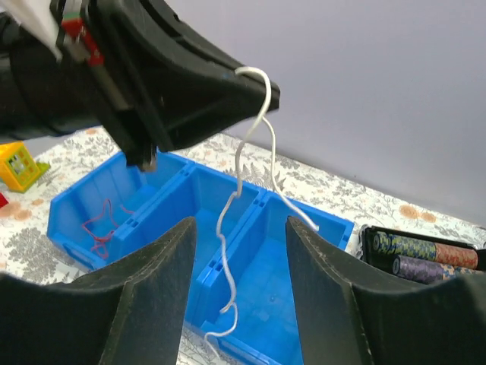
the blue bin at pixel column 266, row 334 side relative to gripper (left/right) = Right.
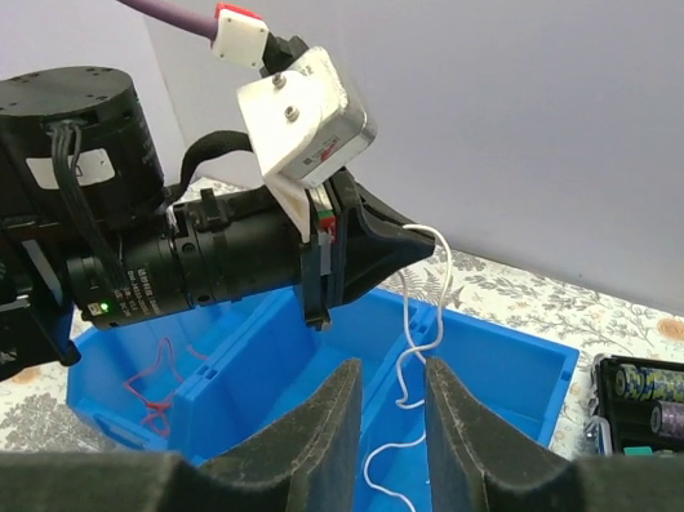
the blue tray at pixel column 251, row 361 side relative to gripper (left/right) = Left.
